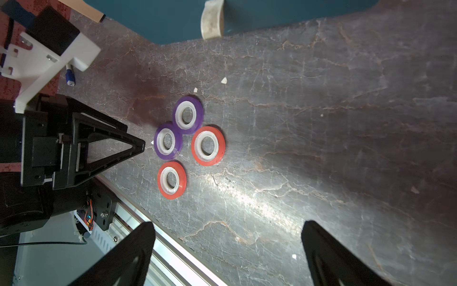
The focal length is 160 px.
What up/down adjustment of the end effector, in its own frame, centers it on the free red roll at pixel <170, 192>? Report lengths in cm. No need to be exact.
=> 9 cm down
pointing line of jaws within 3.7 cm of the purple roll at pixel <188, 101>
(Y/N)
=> N
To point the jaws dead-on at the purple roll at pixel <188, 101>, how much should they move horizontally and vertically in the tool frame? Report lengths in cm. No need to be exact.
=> 6 cm left, 3 cm up
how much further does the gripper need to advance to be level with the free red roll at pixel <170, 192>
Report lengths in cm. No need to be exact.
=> ~13 cm
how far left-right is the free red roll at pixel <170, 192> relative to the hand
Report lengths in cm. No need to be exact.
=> 9 cm left
